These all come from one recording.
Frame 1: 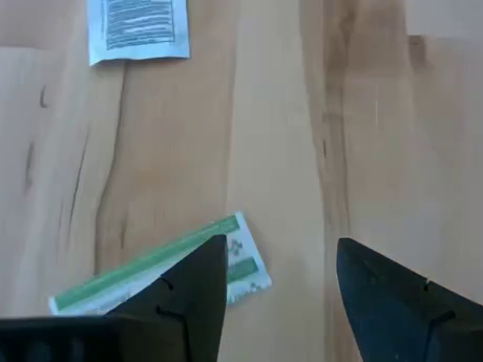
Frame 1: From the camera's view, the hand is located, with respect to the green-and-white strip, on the right.
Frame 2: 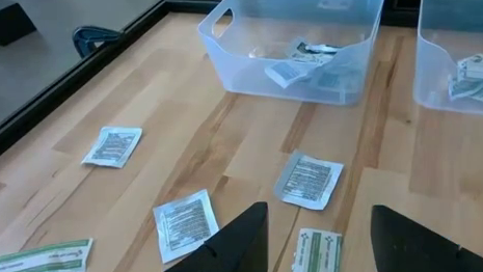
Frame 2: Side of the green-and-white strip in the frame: left.
